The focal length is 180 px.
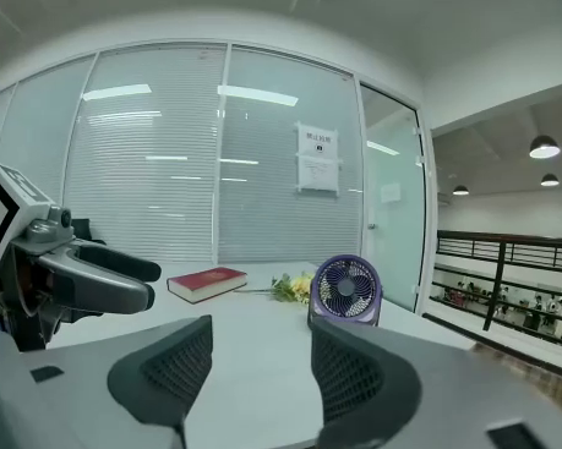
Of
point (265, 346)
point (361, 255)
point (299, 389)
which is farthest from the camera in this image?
point (361, 255)

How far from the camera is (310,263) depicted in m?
1.232

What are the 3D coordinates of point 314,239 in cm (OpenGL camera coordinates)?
(23.5, -10.4, -130.7)

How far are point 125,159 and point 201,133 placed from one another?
52.5 centimetres

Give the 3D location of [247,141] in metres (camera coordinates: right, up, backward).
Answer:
(-0.211, 0.556, -1.157)

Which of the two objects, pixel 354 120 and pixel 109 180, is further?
pixel 354 120

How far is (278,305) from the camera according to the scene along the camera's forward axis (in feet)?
1.881

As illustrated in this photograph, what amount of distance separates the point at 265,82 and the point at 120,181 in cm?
123.2

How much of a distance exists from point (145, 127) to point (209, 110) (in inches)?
17.65

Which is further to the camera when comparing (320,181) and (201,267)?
(320,181)

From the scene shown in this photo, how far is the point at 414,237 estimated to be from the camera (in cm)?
176.4

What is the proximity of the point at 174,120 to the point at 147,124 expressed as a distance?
0.607ft

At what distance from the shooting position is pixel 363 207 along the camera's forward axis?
1.429 m

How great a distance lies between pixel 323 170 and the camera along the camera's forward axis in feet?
4.312

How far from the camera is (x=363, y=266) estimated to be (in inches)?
16.07

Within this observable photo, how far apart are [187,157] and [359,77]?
170.8 cm

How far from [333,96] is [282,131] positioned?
0.625 metres

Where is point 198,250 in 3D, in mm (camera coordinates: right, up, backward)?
(-503, -159, -1058)

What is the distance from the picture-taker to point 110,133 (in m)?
0.857

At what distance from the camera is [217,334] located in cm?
38.1

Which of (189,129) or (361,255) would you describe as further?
(361,255)

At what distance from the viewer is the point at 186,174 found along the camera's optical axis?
1032mm

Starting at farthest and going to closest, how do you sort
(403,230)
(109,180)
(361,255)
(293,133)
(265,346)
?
(403,230) → (361,255) → (293,133) → (109,180) → (265,346)
